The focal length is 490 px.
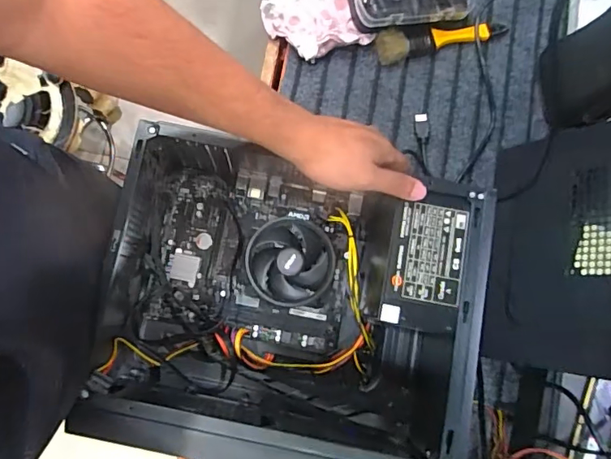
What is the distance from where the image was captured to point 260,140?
0.411 m

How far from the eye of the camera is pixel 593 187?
0.543m

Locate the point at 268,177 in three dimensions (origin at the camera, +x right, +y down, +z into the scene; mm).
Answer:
(-46, -63, 595)

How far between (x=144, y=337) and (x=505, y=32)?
0.631 metres

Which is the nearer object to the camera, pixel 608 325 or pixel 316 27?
pixel 608 325

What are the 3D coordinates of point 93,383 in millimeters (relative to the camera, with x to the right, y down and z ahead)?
(-197, 142, 448)

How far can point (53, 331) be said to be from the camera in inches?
12.57

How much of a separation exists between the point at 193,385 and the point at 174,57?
394 mm

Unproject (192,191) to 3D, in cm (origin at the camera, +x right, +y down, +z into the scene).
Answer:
(-14.1, -4.7, 60.0)

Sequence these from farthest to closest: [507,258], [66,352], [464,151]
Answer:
[464,151]
[507,258]
[66,352]

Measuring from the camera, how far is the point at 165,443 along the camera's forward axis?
419 millimetres

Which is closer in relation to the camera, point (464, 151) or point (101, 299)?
point (101, 299)

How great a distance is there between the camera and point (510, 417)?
62.0 centimetres

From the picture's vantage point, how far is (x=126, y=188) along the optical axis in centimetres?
46.0

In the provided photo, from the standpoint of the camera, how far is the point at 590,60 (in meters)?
0.599

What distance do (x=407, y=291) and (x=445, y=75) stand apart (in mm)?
357

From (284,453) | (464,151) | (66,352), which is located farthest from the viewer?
(464,151)

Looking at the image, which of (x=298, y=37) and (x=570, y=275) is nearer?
(x=570, y=275)

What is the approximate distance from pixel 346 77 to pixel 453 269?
321mm

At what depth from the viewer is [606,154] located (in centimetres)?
54.2

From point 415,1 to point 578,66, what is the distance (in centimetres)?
21.5

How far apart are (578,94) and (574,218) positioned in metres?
0.160

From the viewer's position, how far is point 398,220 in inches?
18.67
